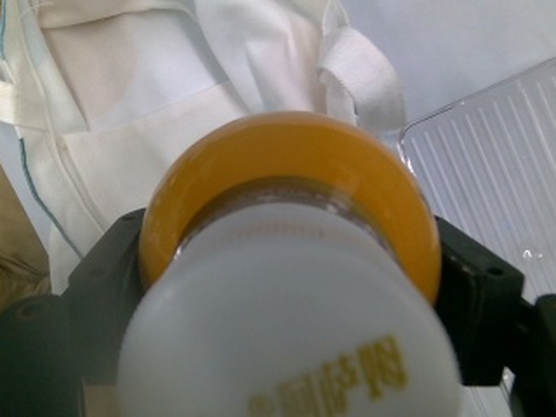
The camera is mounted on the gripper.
**Question:** From the camera, how far is the point at (x=296, y=99)? A rough figure will do. Spell it out.
**Answer:** twenty-two centimetres

**Question:** So how far away from us is the point at (x=282, y=178) in this picture? A rough figure will do. Spell it out.
**Answer:** eight centimetres

**Question:** Find the distance between the point at (x=339, y=66) and the point at (x=296, y=99). A rough figure will do. Spell it out.
**Answer:** five centimetres

**Question:** Is the distance from the camera to the point at (x=13, y=285) greater than the distance to the point at (x=490, y=183)? Answer yes or no.
**Answer:** yes

